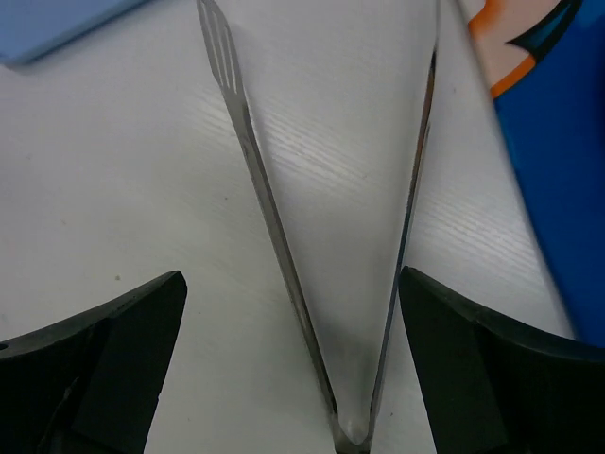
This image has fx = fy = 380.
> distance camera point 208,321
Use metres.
0.238 m
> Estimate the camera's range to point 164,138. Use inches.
9.6 in
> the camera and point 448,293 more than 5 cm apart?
Yes
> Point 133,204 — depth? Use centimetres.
24.9 cm
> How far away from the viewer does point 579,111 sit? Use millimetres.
189 mm
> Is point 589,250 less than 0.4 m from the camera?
Yes
